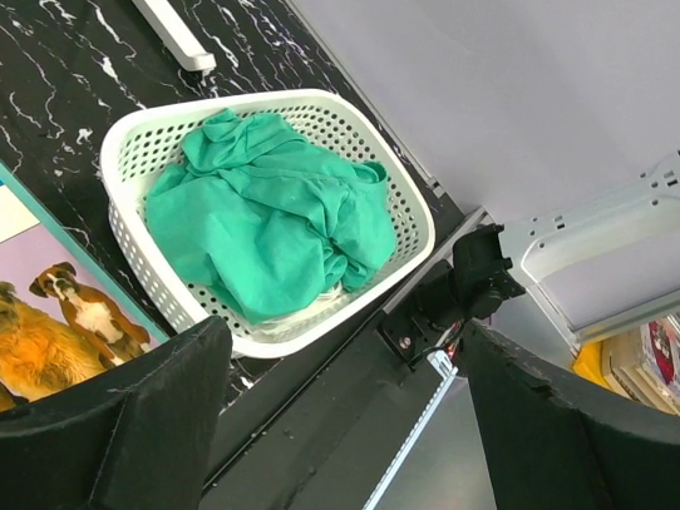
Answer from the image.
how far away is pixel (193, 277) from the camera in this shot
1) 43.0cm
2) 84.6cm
1
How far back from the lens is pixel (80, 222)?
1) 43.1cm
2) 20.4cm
1
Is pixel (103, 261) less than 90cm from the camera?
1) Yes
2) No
1
